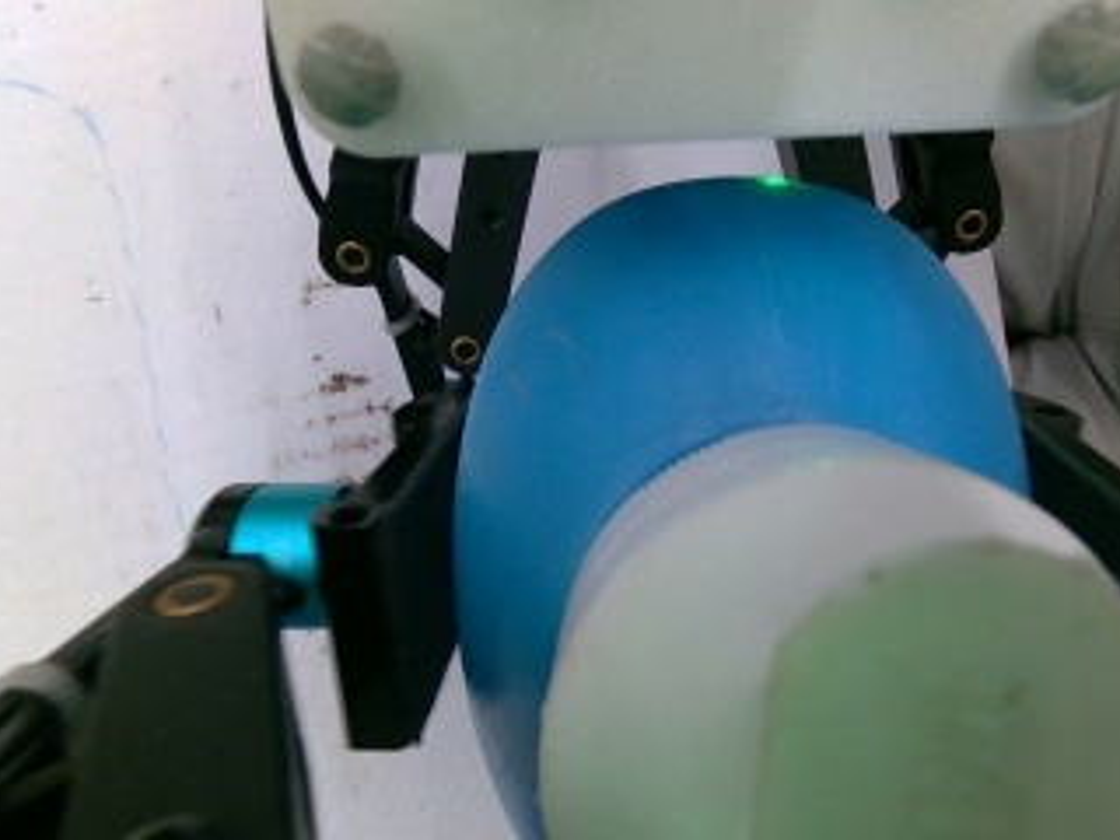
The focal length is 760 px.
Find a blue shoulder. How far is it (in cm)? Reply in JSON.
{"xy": [722, 334], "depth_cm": 7.6}
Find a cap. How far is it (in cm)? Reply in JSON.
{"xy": [845, 645], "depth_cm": 5.1}
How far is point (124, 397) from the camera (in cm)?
25.3
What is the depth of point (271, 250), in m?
0.257
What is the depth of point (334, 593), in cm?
7.8
